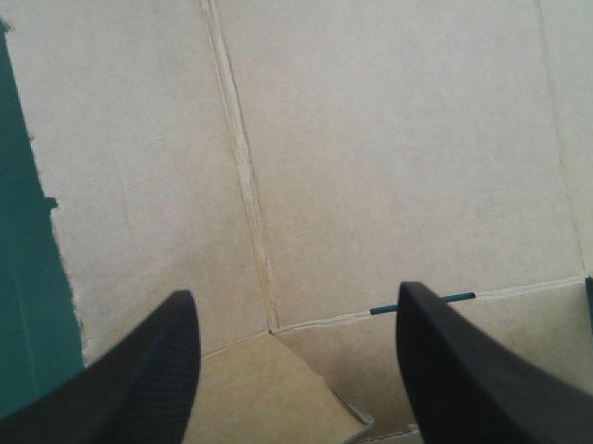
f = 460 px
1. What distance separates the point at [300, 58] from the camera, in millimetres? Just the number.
263
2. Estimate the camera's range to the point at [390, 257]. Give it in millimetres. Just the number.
273
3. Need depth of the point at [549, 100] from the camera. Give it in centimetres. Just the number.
25.6
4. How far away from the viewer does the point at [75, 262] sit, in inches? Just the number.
11.3
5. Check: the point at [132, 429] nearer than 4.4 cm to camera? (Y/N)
N.
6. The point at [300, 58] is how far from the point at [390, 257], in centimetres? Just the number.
12.6
